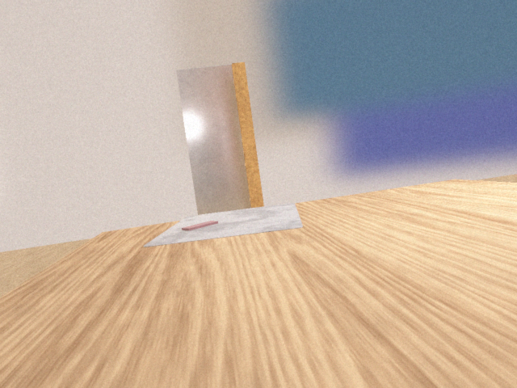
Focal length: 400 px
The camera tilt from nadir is 85 deg.
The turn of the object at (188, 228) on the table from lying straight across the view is 42 deg.
